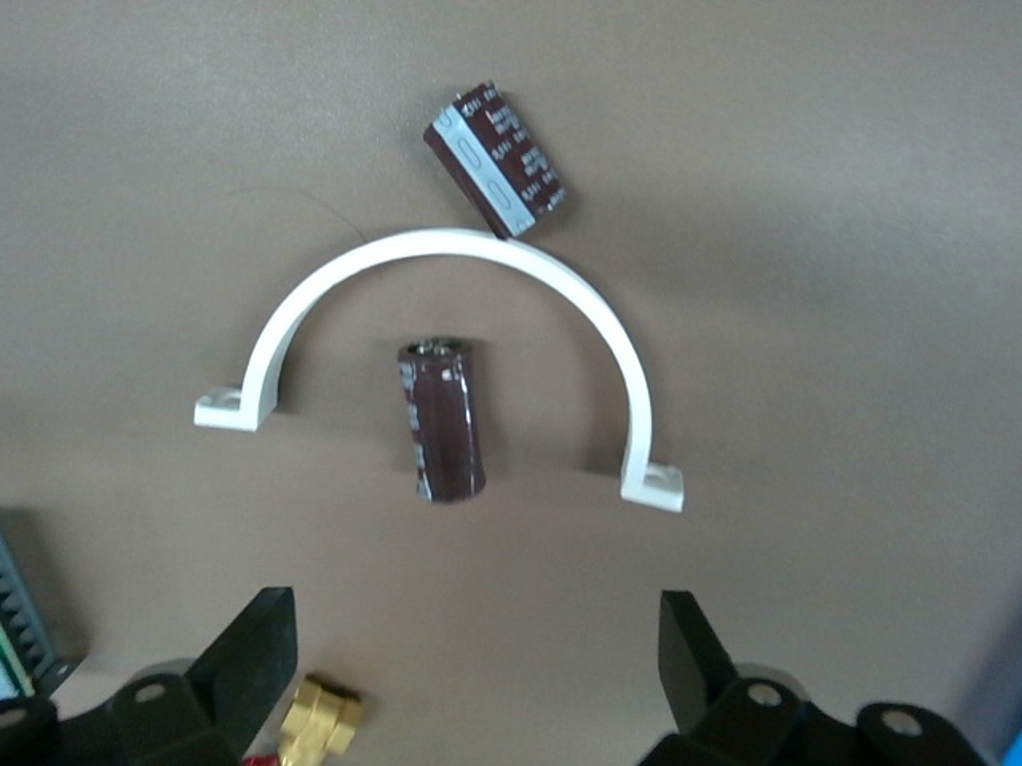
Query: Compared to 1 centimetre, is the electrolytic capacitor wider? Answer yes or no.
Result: yes
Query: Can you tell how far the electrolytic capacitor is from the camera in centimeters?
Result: 23.8
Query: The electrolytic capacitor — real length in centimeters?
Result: 6.5
